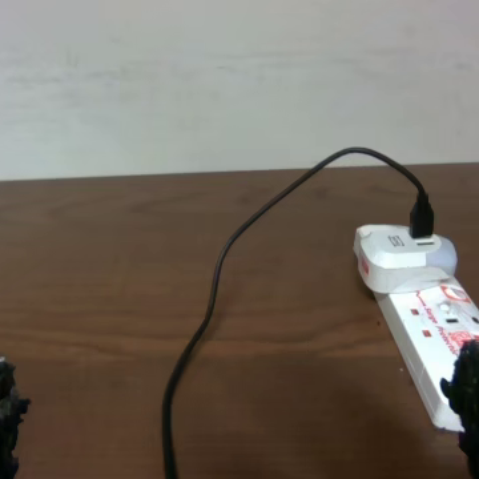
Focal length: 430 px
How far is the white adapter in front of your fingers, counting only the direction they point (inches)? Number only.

7.6

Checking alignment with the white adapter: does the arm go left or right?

right

